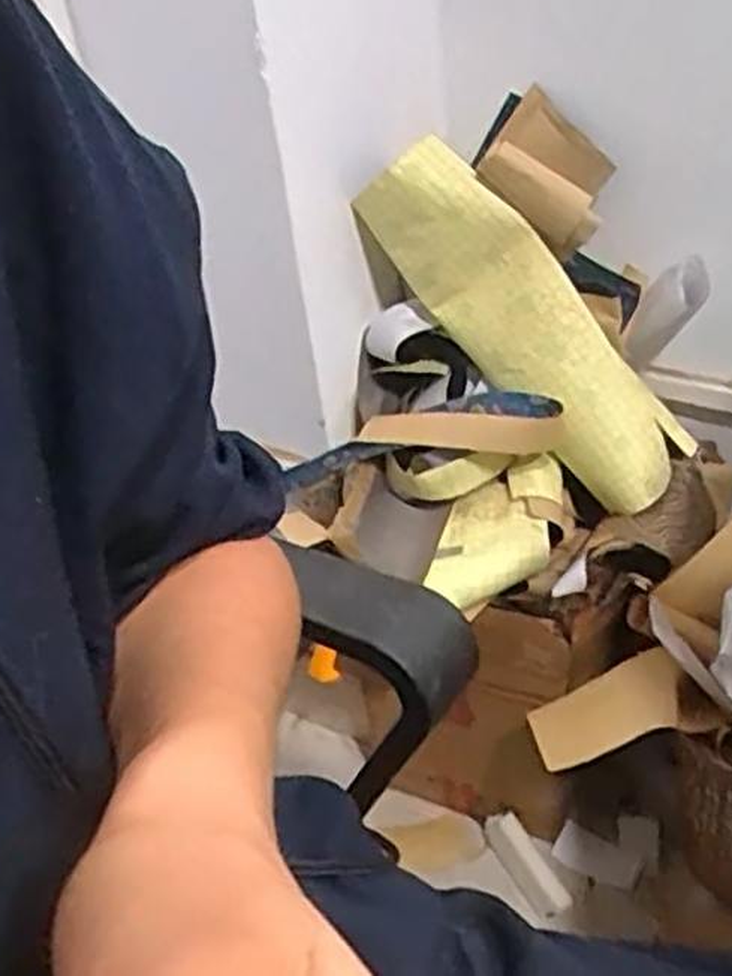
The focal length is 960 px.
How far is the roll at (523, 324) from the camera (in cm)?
81.5
